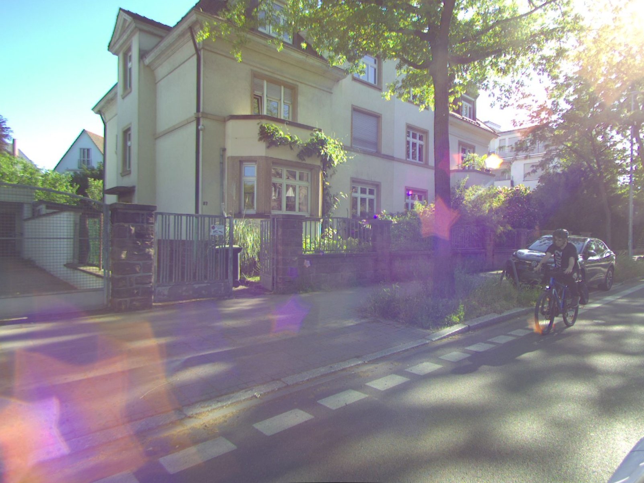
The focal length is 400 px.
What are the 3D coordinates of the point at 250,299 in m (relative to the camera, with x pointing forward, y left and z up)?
(8.18, 1.45, -1.13)

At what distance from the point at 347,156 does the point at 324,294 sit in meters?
9.83

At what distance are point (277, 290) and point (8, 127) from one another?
4575 cm

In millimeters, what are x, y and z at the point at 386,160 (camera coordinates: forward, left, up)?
(19348, -3164, 3786)

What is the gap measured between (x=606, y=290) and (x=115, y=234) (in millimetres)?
13055

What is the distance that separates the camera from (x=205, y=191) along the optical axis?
43.6ft

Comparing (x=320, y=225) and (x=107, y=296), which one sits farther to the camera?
(x=320, y=225)

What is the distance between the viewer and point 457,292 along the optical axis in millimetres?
8175

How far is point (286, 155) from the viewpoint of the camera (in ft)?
45.7

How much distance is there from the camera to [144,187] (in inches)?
639

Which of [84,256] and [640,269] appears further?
[640,269]

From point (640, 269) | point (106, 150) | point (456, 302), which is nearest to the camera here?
point (456, 302)

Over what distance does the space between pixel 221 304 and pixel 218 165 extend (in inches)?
278

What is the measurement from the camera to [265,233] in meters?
9.99

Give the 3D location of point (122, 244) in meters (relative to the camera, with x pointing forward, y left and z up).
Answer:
(7.04, 3.45, -0.05)

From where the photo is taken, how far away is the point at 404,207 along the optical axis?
20306 mm

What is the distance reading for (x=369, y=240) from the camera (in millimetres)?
11479

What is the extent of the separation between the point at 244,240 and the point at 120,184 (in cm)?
875

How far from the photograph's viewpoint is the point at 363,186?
69.1 ft

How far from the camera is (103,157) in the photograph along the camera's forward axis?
73.1ft

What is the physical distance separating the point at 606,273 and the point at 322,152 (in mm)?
9838

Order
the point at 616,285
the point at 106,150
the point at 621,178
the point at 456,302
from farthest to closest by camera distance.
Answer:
the point at 621,178, the point at 106,150, the point at 616,285, the point at 456,302
